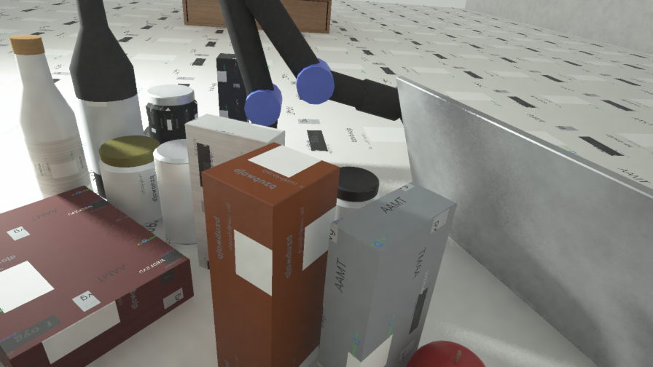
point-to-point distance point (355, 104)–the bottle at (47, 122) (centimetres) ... 39.1
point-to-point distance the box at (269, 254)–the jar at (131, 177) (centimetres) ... 32.4
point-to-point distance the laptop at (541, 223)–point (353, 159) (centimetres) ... 43.9
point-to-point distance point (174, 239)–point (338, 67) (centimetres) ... 111.7
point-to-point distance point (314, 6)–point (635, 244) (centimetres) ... 206.9
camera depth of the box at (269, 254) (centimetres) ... 25.5
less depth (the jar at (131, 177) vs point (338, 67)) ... jar at (131, 177)
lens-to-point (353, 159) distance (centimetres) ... 77.7
